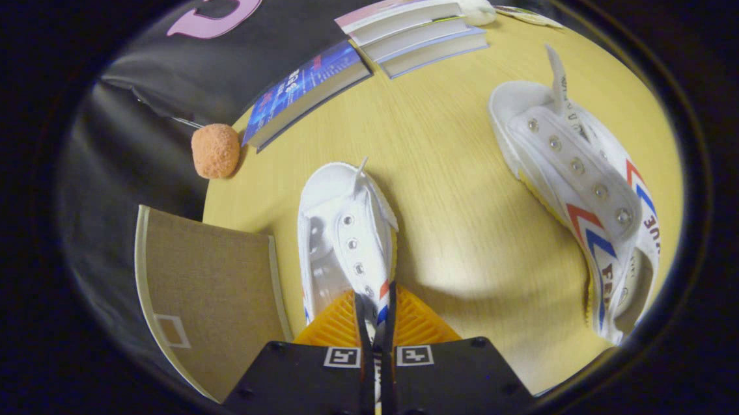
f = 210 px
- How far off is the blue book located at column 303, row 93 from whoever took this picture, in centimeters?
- roughly 26.7 cm
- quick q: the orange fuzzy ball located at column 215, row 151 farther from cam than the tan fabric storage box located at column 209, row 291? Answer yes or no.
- yes
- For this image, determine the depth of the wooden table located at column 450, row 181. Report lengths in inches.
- roughly 6.6 in
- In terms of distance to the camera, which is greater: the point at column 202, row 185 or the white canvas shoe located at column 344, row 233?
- the point at column 202, row 185
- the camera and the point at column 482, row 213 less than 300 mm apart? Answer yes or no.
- yes
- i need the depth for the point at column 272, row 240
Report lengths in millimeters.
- roughly 262 mm
